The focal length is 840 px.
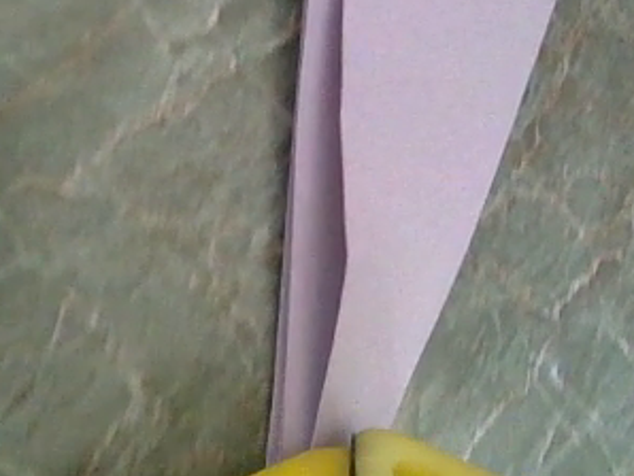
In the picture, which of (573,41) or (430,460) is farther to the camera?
(573,41)

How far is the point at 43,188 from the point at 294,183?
26mm

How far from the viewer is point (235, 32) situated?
3.44 inches

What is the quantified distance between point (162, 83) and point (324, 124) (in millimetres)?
18

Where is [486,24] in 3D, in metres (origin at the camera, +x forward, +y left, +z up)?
(0.102, -0.021, 0.027)

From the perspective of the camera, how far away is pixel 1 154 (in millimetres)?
78

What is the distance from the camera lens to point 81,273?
0.269ft

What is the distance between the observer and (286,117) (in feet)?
0.299

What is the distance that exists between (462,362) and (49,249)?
5.3cm

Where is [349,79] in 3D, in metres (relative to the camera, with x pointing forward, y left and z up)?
(0.093, -0.004, 0.018)

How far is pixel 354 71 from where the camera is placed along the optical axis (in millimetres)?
93

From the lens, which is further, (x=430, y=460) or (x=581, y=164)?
(x=581, y=164)

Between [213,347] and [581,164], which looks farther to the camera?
[581,164]

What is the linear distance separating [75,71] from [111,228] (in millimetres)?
16

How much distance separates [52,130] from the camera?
3.13 inches

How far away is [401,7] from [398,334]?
3.8cm

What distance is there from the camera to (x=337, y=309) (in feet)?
0.310

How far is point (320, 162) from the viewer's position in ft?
0.302

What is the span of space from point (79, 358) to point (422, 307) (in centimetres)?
4.0

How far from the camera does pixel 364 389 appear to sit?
9.8 cm

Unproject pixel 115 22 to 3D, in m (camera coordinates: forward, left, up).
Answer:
(0.081, 0.020, 0.021)
